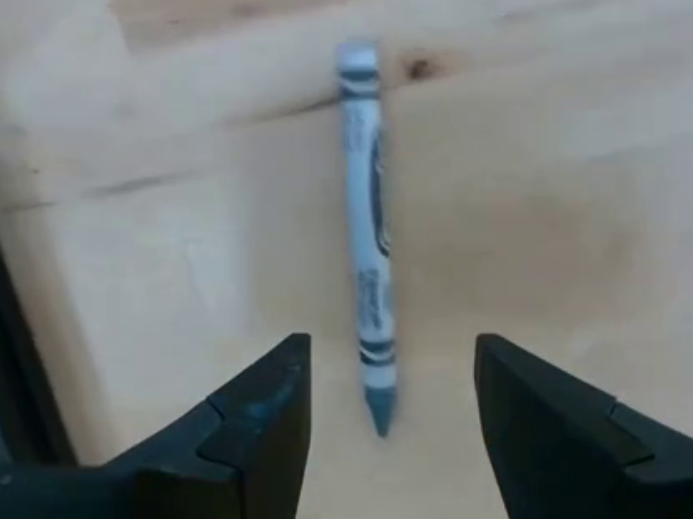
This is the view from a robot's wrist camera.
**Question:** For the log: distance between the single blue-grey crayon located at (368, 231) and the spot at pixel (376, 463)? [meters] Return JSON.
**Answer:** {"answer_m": 0.062}

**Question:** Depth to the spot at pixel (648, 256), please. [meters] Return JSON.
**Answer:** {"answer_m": 0.116}

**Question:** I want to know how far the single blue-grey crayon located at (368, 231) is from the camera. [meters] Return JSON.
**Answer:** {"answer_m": 0.118}

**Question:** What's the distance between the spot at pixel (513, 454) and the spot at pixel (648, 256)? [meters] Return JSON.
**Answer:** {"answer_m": 0.060}

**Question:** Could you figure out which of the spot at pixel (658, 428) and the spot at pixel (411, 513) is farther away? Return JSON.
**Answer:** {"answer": "spot at pixel (411, 513)"}

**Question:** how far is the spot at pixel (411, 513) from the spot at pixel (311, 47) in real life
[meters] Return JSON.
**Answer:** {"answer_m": 0.117}

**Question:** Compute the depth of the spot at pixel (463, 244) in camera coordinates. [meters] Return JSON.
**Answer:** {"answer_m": 0.122}

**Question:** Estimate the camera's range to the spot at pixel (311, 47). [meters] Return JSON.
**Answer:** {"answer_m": 0.116}

